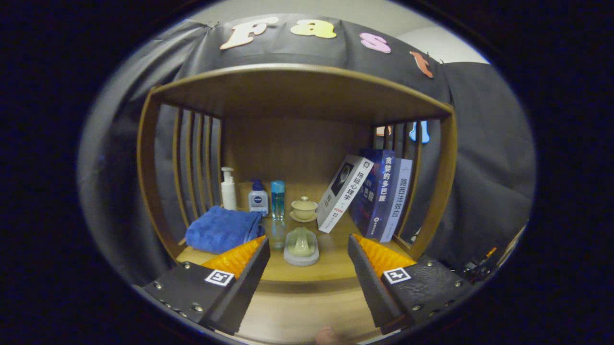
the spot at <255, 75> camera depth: 0.167 m.
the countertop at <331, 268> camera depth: 0.271 m.
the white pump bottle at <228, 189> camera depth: 0.432 m.
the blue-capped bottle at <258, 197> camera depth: 0.464 m.
